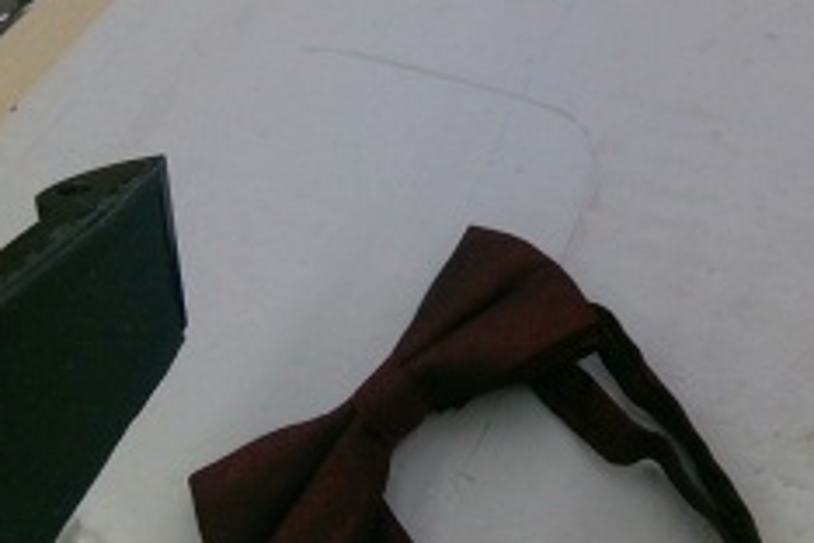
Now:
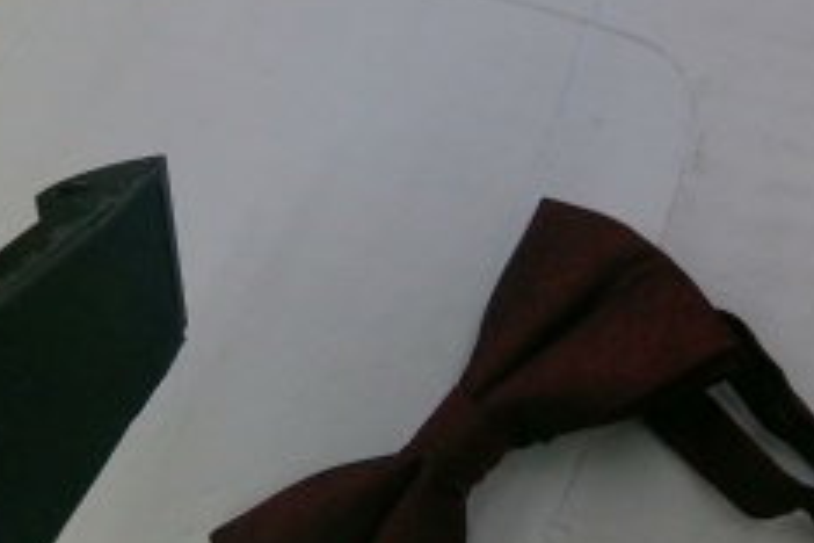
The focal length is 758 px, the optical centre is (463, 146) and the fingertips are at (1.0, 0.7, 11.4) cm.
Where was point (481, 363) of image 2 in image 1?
[408, 339]
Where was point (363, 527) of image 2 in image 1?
[308, 462]
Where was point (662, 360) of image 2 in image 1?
[542, 333]
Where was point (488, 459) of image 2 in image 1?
[411, 418]
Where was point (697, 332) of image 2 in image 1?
[570, 313]
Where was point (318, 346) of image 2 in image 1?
[287, 337]
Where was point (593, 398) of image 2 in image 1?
[489, 362]
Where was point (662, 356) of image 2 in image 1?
[542, 330]
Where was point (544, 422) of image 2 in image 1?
[455, 389]
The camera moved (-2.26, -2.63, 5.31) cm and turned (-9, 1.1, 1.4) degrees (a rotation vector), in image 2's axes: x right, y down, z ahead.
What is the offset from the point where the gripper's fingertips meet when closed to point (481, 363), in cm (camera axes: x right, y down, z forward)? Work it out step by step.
Same point in image 1: (408, 339)
Lens distortion: small
Corrected for the turn = (408, 339) rotated by (9, -1.1, -1.4) degrees = (398, 218)
Shift in y = 218 - 363 = -145 px
Pixels from centre = 218 - 146 = 72 px
Depth = (focal length · move down - pixels from centre · move ahead) / shift = (758 · (-2.63) - 72 · 5.31) / (-145) = (-1993.54 - 382.32) / (-145) = -2375.86 / (-145) = 16.4 cm
Right of the camera = (x - centre x) · depth / focal length = (481 - 463) · 16.4 / 758 = 0.4 cm
Down from the camera = (y - centre y) · depth / focal length = (363 - 146) · 16.4 / 758 = 4.7 cm
Offset = (right, down, depth) - fingertips = (0.4, 4.7, 16.4) - (1.0, 0.7, 11.4) = (-0.6, 4.0, 5.0) cm
Between the fingers? no
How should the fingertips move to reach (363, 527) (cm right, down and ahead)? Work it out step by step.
Same point in image 1: (308, 462)
Lens distortion: small
Corrected for the turn = (308, 462) rotated by (9, -1.1, -1.4) degrees = (307, 334)
Shift in y = 334 - 527 = -193 px
Pixels from centre = 334 - 146 = 188 px
Depth = (focal length · move down - pixels from centre · move ahead) / shift = (758 · (-2.63) - 188 · 5.31) / (-193) = (-1993.54 - 998.28) / (-193) = -2991.82 / (-193) = 15.5 cm
Right of the camera = (x - centre x) · depth / focal length = (363 - 463) · 15.5 / 758 = -2.0 cm
Down from the camera = (y - centre y) · depth / focal length = (527 - 146) · 15.5 / 758 = 7.8 cm
Offset = (right, down, depth) - fingertips = (-2.0, 7.8, 15.5) - (1.0, 0.7, 11.4) = (-3.0, 7.1, 4.1) cm
Between the fingers? no
